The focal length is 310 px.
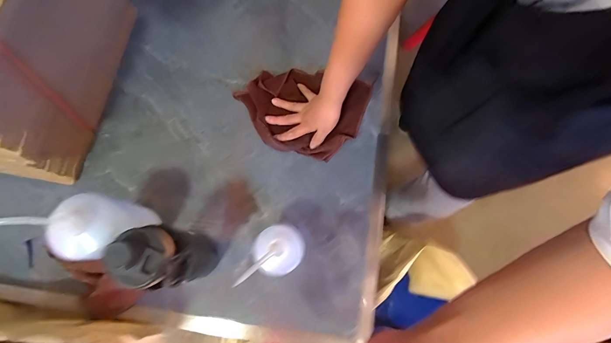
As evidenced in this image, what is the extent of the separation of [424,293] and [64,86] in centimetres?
86.9

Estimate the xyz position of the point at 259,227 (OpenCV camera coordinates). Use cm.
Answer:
(-8.6, 10.6, 58.5)

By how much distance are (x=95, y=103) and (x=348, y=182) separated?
0.579m

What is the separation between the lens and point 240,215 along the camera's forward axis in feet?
1.922

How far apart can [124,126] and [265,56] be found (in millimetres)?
326

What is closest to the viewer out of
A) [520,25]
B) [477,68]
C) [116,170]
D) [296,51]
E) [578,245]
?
[578,245]

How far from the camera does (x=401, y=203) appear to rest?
2.804 feet

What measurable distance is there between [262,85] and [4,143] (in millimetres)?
427

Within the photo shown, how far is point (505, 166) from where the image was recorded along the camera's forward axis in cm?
50.1

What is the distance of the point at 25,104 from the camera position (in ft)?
1.581

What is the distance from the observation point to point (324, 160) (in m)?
0.616

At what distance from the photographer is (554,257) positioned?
0.268m

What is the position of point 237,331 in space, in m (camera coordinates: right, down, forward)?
(-0.120, 0.284, 0.548)

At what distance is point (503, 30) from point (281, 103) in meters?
0.400

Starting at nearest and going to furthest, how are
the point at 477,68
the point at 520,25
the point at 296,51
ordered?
the point at 520,25 < the point at 477,68 < the point at 296,51

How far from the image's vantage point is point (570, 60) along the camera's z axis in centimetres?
37.9

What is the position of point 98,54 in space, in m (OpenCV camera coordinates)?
(-0.431, -0.245, 0.644)

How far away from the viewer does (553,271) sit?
259 mm

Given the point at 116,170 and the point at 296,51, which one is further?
the point at 296,51

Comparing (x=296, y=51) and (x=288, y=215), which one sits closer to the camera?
(x=288, y=215)

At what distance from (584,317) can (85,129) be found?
2.741ft

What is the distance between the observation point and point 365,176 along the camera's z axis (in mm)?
622
